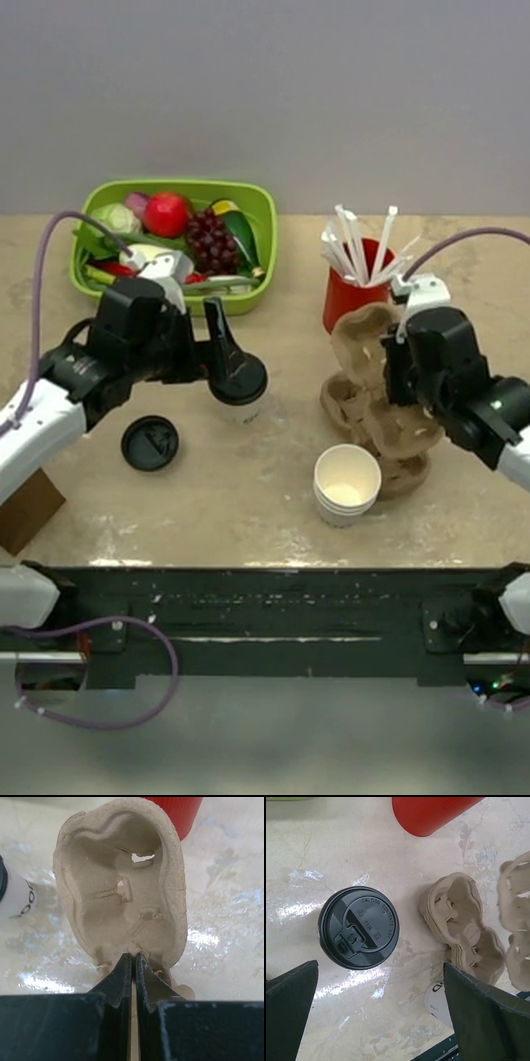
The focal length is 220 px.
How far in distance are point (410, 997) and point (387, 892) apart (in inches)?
7.53

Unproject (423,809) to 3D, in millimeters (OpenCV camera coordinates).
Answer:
(39, -185, 332)

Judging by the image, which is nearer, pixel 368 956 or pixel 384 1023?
pixel 368 956

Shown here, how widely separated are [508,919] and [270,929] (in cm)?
30.4

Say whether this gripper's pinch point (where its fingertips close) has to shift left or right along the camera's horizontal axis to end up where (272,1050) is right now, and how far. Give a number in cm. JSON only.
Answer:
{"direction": "left", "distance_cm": 4.1}

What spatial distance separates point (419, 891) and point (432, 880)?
3.9cm

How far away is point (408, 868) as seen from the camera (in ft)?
1.28

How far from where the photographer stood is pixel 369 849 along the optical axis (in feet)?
1.16

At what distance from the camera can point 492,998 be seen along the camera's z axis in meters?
0.09

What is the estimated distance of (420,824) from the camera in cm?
36.2

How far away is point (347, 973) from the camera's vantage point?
33.0 cm

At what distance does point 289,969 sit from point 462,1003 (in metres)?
0.26

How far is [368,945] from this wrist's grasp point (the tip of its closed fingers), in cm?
7.7

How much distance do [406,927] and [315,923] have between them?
154 millimetres

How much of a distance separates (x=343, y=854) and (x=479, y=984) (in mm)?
296

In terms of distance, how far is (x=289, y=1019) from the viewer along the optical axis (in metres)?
0.10

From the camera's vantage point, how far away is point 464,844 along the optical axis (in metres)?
0.46

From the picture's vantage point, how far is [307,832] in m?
0.31

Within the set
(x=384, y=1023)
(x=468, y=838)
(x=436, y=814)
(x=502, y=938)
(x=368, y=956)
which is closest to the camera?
(x=368, y=956)

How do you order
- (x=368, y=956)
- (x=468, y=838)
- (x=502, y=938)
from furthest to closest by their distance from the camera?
1. (x=502, y=938)
2. (x=468, y=838)
3. (x=368, y=956)

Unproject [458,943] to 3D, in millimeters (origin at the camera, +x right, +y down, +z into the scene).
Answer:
(100, 25, 357)

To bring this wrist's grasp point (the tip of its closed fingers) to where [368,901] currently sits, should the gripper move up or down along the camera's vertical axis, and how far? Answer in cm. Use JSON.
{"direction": "up", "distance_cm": 5.4}

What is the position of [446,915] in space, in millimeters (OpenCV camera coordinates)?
(88, -26, 398)

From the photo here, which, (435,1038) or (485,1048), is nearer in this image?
(485,1048)

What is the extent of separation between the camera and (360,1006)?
33.8cm

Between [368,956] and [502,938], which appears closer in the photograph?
[368,956]

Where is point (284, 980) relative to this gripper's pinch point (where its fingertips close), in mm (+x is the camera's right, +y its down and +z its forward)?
(-42, 0, -46)
